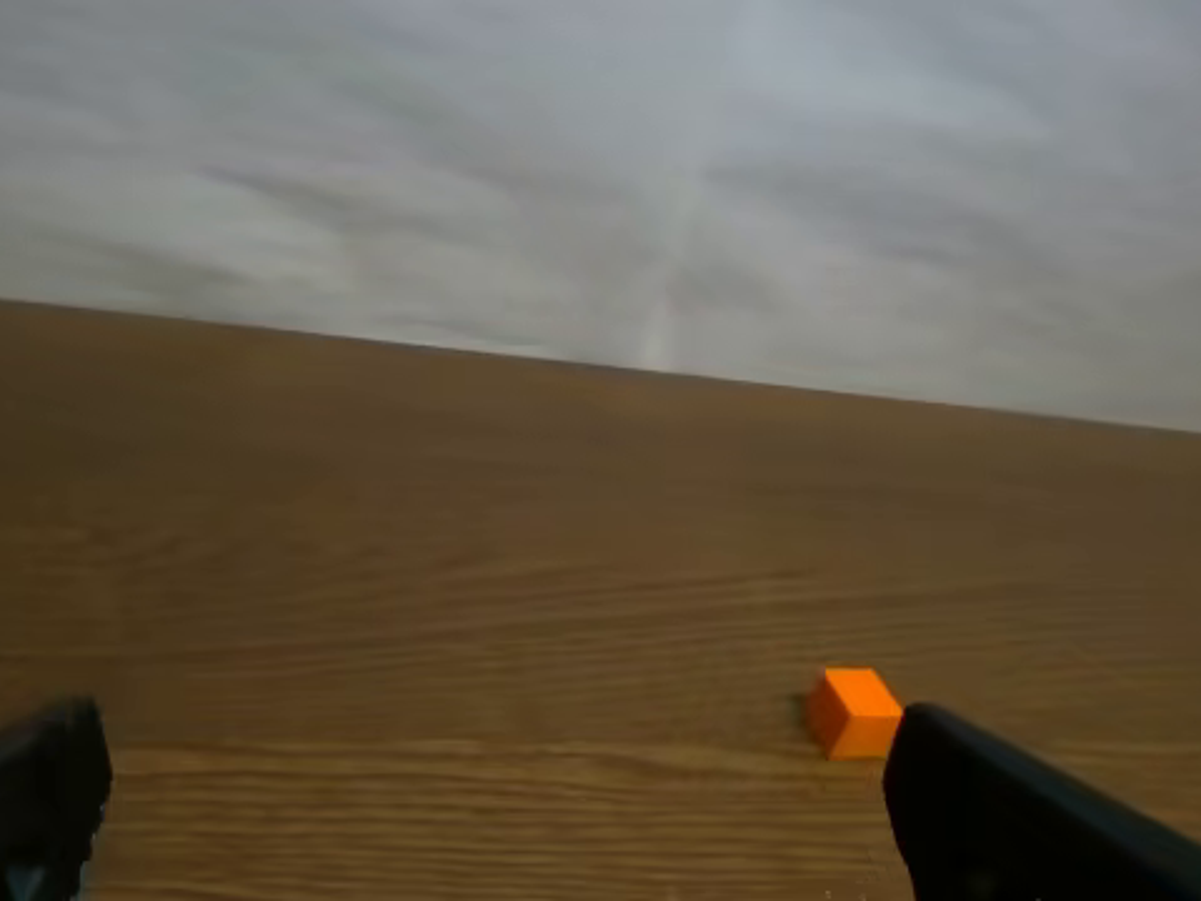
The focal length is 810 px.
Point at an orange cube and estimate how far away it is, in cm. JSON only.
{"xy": [851, 709], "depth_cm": 33.8}
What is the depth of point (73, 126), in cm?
52.7
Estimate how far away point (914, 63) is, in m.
0.585
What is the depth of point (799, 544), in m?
0.486
